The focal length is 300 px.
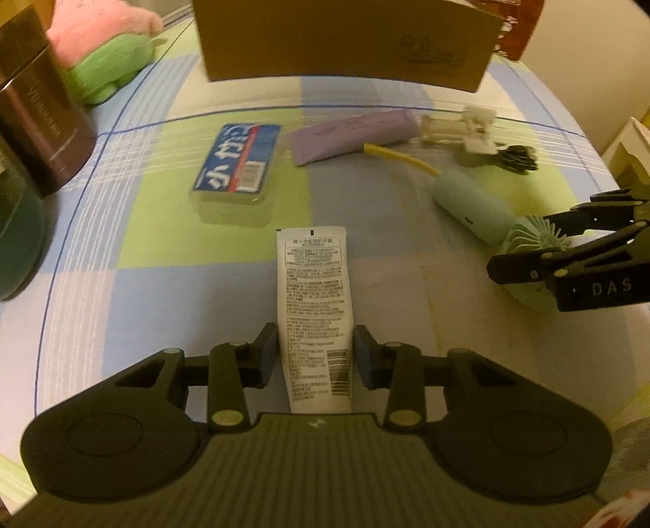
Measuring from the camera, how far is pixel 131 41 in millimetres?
259

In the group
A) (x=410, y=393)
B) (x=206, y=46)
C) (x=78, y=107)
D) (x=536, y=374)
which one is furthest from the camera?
(x=206, y=46)

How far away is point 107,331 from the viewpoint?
0.167 meters

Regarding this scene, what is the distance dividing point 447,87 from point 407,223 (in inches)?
9.21

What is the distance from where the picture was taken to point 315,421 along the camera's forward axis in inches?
2.38

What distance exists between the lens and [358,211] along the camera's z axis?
0.722ft

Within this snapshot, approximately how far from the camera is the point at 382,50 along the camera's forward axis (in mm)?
274

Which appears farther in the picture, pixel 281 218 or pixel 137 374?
pixel 281 218

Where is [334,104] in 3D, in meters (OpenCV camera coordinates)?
(0.017, -0.157, 0.283)

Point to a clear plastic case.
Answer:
[237, 170]

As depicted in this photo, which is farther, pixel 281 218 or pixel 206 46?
pixel 206 46

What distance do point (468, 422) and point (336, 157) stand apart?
228 millimetres

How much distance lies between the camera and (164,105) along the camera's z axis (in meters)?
0.284

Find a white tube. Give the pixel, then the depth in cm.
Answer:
(313, 300), 16.1 cm

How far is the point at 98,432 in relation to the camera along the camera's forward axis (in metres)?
0.045

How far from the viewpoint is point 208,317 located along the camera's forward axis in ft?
0.582

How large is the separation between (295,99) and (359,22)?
11.2cm

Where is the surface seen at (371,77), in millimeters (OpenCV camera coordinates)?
(64, -214, 310)

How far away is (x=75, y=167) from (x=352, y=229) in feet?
0.954
